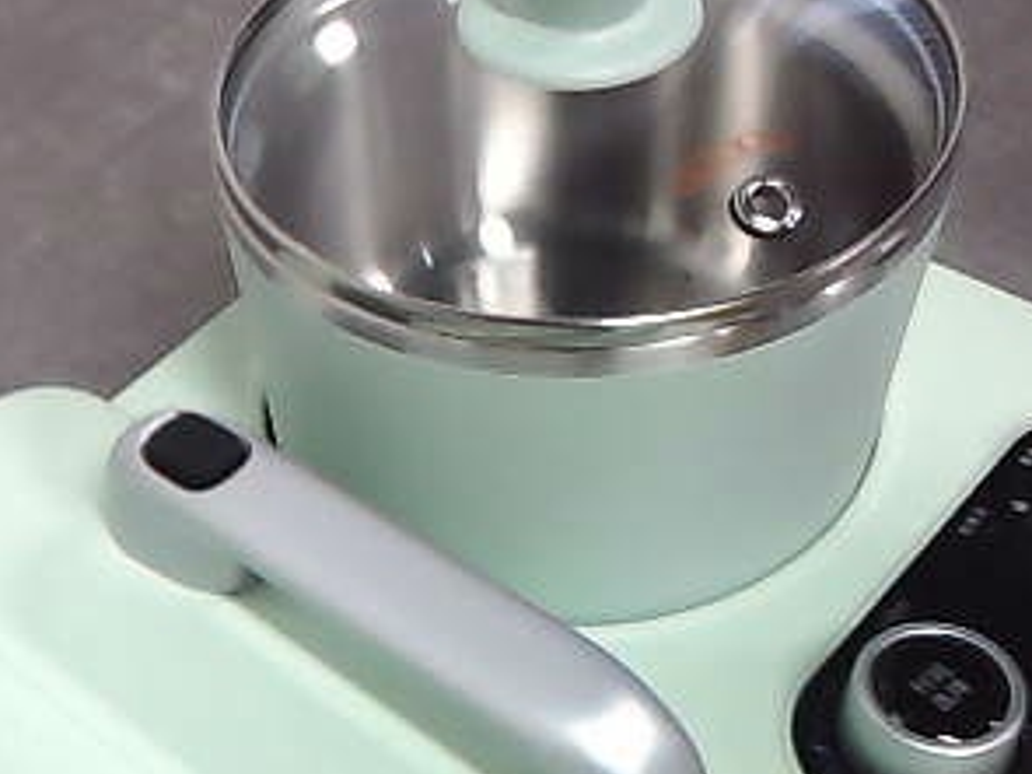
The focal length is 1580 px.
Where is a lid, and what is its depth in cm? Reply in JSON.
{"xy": [596, 120], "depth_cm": 32.9}
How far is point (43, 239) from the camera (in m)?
0.56
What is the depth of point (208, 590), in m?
0.34
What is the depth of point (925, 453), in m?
0.38
